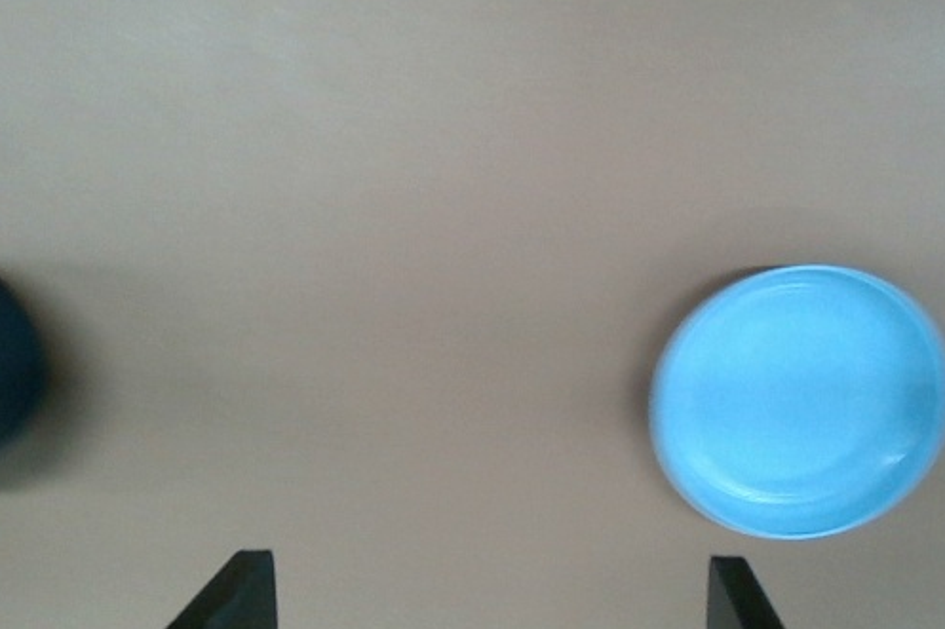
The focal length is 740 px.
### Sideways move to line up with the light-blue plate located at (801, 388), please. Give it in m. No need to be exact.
Maybe 0.19 m to the right.

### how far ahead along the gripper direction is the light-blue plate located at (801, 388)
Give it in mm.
About 344 mm, forward only.

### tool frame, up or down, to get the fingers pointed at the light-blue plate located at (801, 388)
Move down.

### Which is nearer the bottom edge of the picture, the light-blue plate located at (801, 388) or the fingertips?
The fingertips are nearer the bottom of the picture than the light-blue plate located at (801, 388).

